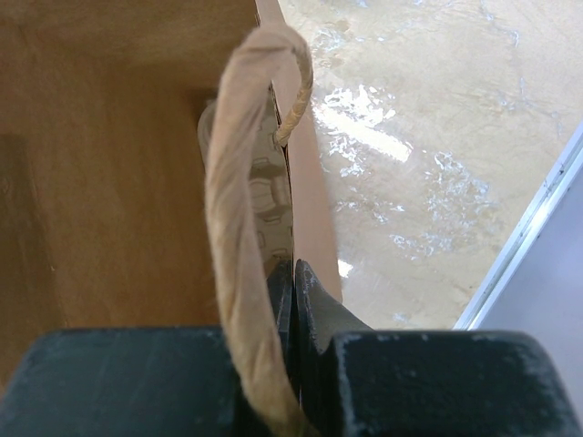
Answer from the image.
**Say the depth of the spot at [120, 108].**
About 22.6 centimetres

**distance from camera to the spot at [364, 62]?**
About 39.2 centimetres

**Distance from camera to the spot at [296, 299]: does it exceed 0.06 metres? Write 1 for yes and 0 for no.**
1

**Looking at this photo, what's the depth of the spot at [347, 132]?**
About 40.8 centimetres

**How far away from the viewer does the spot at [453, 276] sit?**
About 43.3 centimetres

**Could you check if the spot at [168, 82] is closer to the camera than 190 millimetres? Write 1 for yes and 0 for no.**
0

